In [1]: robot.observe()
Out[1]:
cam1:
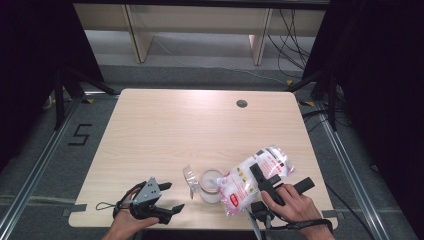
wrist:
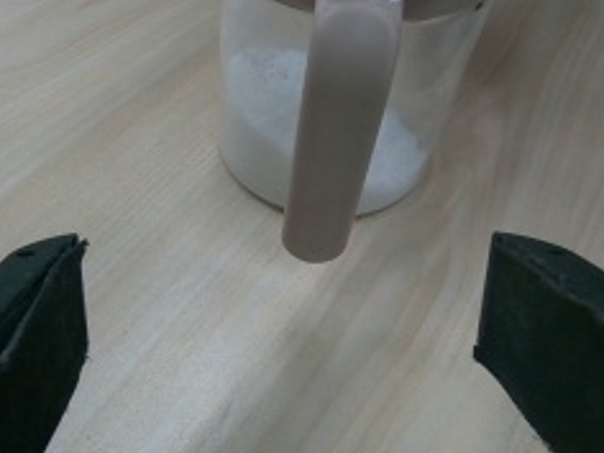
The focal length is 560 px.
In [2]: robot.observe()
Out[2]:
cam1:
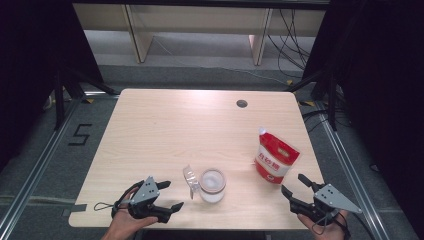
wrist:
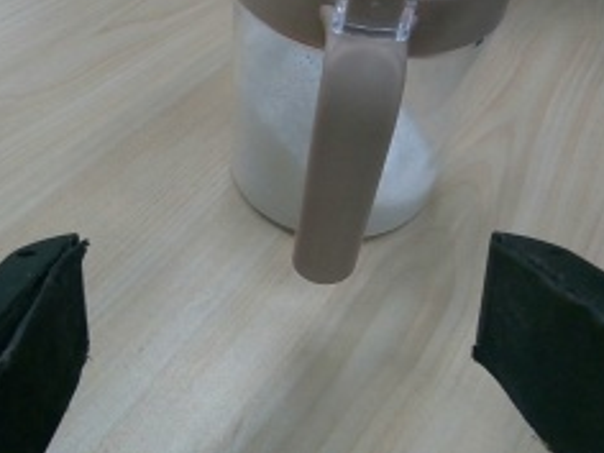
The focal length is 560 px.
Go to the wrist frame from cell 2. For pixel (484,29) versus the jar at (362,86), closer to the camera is the jar at (362,86).
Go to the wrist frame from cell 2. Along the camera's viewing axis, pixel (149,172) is 8 inches out.
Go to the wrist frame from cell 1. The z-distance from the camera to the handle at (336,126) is 5 inches.
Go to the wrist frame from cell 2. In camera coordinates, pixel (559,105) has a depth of 11 inches.
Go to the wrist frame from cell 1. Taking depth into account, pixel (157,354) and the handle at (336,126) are 3 inches apart.
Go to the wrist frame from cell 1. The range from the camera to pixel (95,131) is 8 inches.
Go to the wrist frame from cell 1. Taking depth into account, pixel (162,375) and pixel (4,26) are 8 inches apart.
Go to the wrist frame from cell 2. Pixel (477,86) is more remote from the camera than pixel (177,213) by 3 inches.
